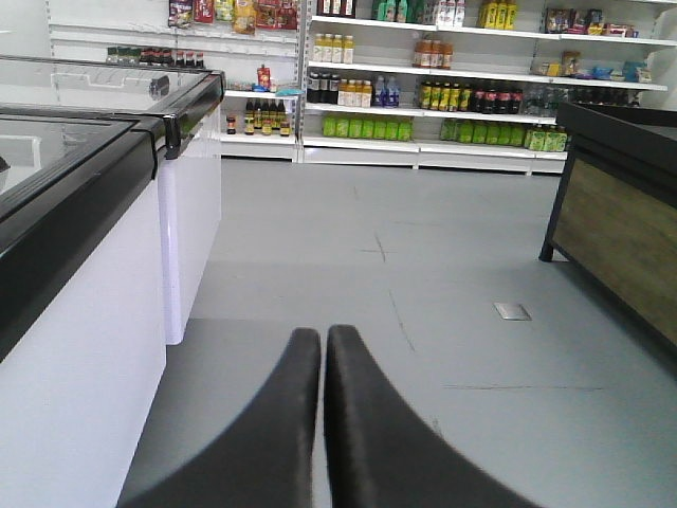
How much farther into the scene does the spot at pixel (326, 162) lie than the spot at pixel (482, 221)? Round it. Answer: Around 0.9 metres deeper.
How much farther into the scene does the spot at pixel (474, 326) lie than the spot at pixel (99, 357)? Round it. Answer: Around 1.3 metres deeper.
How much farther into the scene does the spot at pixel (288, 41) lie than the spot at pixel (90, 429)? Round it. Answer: Around 3.3 metres deeper.
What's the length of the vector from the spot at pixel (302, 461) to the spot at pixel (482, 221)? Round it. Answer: Looks like 3.1 metres.
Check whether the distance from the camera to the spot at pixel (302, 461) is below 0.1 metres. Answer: Yes
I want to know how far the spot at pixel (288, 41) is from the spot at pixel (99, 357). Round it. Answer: roughly 3.7 metres
